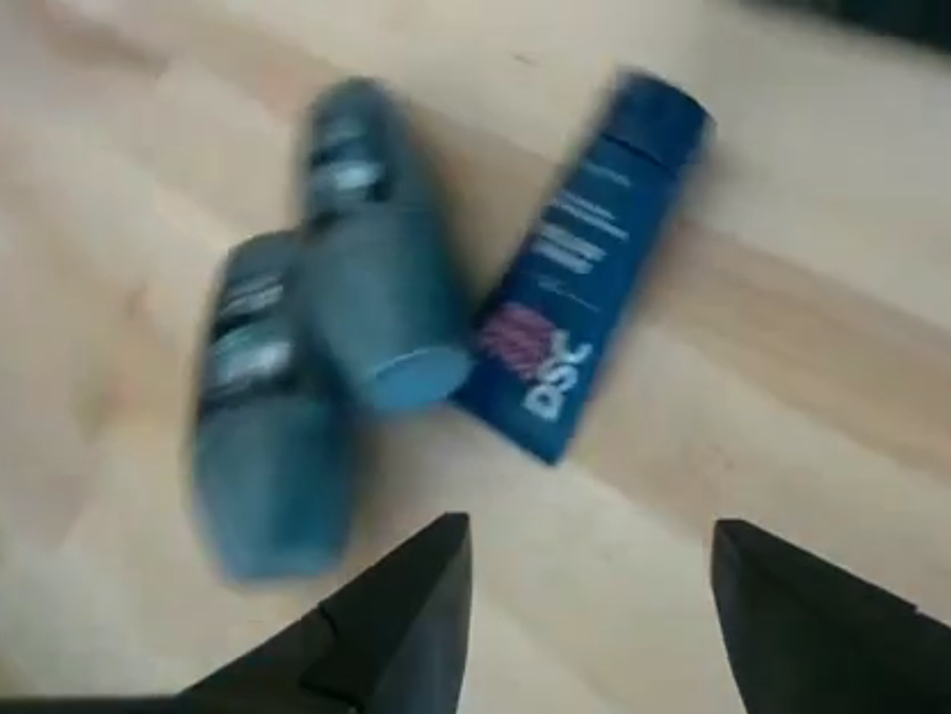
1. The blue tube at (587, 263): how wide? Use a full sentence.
The real width of the blue tube at (587, 263) is roughly 3.5 centimeters.
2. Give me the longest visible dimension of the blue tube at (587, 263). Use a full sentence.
The longest side of the blue tube at (587, 263) is approximately 10.4 centimeters.
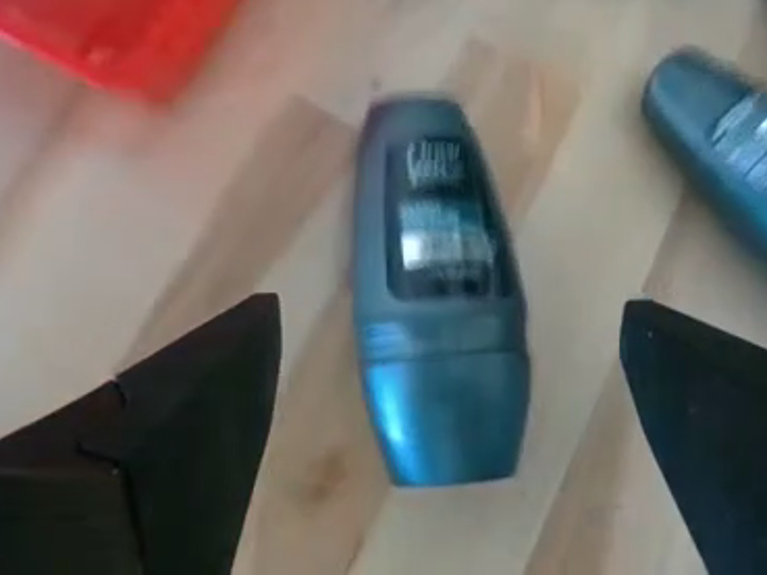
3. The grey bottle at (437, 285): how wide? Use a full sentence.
The real width of the grey bottle at (437, 285) is roughly 4.6 centimeters.
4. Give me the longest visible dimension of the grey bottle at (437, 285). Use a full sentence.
The longest side of the grey bottle at (437, 285) is approximately 11.1 centimeters.
